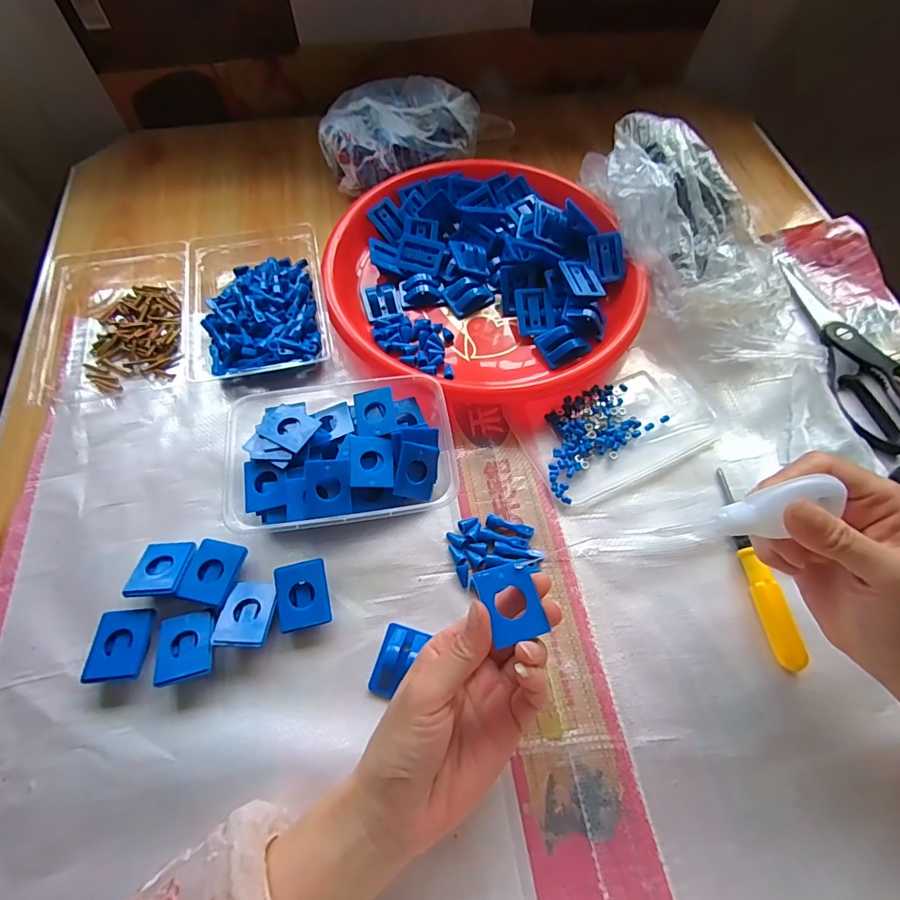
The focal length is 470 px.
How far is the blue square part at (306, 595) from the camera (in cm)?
32.9
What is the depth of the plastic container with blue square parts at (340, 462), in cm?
37.2
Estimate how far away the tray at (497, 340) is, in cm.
44.9
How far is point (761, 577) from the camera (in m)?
0.335
